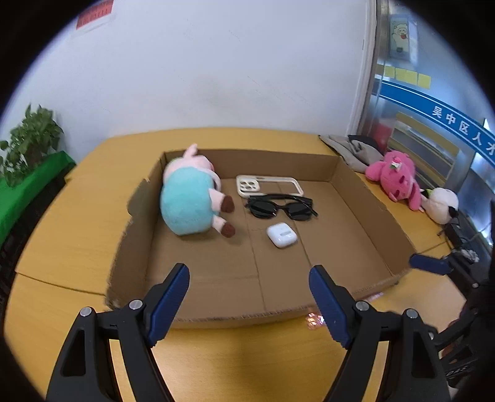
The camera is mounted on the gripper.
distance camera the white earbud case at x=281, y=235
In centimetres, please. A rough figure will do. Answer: Close to 31 centimetres.
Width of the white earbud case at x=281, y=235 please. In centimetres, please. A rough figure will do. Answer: Maybe 4 centimetres.
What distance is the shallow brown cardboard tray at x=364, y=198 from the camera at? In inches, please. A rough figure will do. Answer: That's 14 inches.
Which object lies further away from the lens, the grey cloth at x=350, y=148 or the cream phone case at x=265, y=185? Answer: It would be the grey cloth.
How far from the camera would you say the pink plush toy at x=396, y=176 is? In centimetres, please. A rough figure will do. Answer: I'd estimate 45 centimetres.
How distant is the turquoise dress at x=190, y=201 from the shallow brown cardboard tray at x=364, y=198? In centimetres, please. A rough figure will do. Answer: It's about 34 centimetres.
